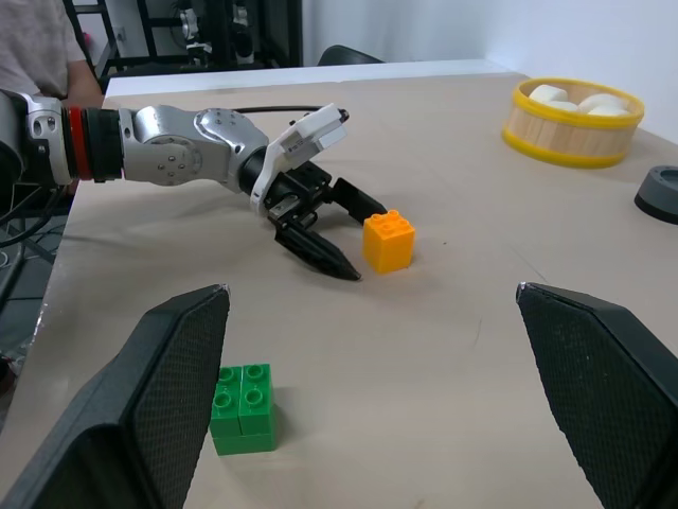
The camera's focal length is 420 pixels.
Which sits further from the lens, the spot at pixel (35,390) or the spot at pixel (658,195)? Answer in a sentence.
As for the spot at pixel (658,195) and the spot at pixel (35,390), the farther away is the spot at pixel (658,195).

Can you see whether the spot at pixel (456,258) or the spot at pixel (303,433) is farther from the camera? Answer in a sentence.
Of the spot at pixel (456,258) and the spot at pixel (303,433), the one sitting further away is the spot at pixel (456,258).

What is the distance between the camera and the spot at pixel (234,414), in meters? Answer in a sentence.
From the look of it, the spot at pixel (234,414) is 0.200 meters from the camera.

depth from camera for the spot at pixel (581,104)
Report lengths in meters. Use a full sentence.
The distance between the camera and the spot at pixel (581,104) comes out to 0.548 meters.

